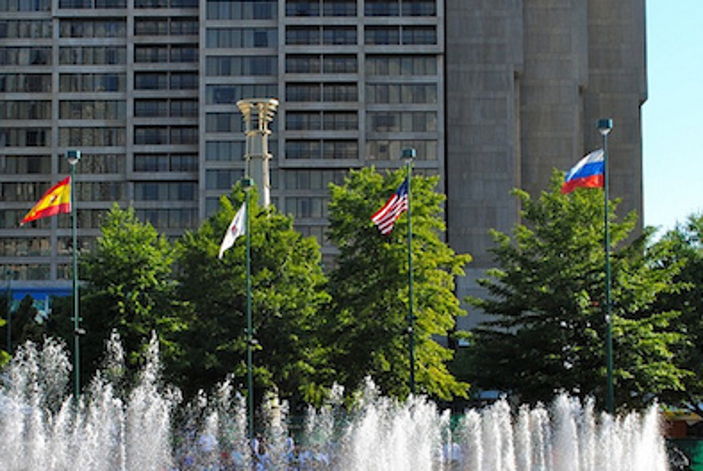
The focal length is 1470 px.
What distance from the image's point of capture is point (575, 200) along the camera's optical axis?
193 feet

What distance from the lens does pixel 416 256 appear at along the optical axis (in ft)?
186

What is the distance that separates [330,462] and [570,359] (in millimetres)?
17560

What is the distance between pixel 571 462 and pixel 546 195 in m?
22.4

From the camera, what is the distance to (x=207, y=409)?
190 ft

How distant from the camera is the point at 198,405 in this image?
5836 cm

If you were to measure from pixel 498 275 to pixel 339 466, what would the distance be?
65.6 feet

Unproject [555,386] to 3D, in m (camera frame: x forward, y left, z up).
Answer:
(55.11, -7.67, -5.67)

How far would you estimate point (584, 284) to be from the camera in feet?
185

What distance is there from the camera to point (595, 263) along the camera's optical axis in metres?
56.7

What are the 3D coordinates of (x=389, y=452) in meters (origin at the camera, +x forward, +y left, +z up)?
(37.48, -0.99, -5.56)

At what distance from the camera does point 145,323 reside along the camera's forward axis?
207 feet

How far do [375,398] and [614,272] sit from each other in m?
10.7

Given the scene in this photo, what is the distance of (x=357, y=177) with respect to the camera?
196 feet

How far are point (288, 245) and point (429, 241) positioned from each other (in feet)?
23.0

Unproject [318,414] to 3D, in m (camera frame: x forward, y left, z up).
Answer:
(57.69, 1.30, -7.08)

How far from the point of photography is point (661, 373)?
5485 cm

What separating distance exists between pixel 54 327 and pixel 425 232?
93.1 ft
